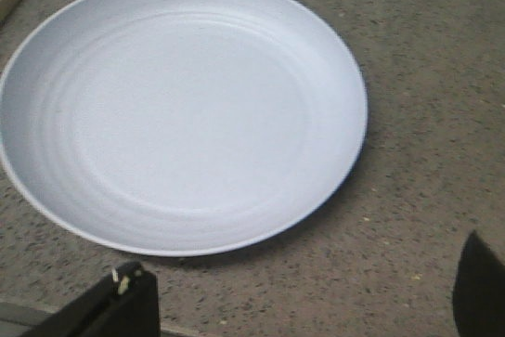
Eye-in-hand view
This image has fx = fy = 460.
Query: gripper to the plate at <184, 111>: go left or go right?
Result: Left.
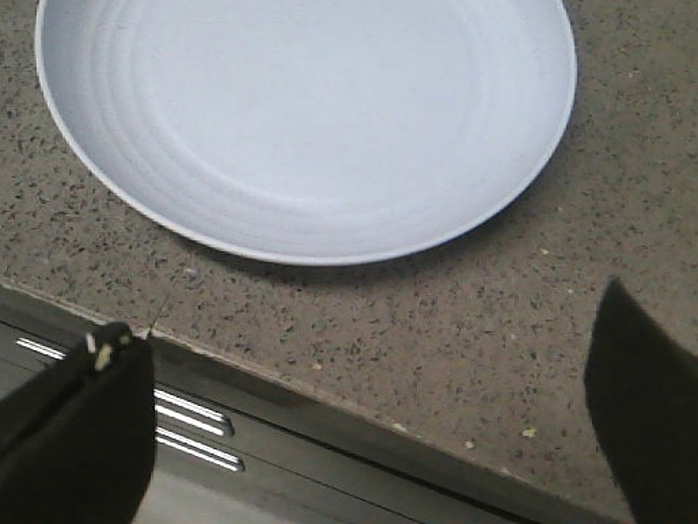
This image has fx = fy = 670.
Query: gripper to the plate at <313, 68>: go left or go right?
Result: Left.
